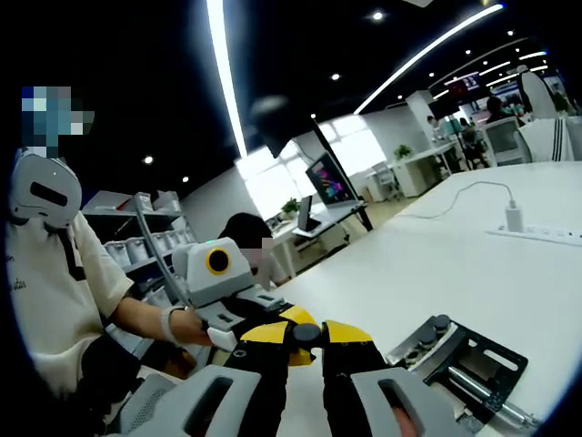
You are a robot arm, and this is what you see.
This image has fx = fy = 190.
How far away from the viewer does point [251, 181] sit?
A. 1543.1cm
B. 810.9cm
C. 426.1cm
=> C
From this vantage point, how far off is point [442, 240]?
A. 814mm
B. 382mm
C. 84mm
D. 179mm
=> B
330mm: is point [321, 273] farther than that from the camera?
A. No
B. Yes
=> B
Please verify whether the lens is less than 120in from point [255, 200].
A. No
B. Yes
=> A
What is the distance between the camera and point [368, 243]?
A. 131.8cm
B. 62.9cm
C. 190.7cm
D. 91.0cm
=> B
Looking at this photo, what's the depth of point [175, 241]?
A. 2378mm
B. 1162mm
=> A
